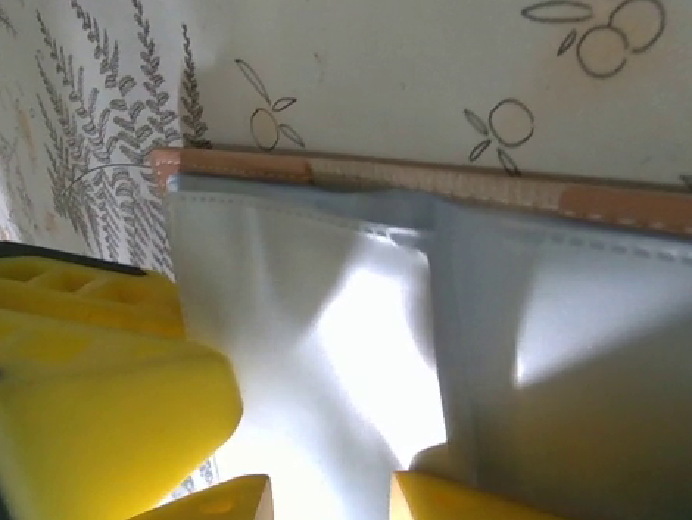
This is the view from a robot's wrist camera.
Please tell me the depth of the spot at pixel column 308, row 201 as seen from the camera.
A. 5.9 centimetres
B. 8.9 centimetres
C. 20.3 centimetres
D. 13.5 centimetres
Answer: B
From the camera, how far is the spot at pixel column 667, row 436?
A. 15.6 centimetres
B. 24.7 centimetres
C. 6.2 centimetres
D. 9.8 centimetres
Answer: C
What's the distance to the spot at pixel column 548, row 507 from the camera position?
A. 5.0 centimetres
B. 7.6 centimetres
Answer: B
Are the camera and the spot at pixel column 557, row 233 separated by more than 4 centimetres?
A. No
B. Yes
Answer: B
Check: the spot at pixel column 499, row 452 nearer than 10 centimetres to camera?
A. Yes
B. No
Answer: A
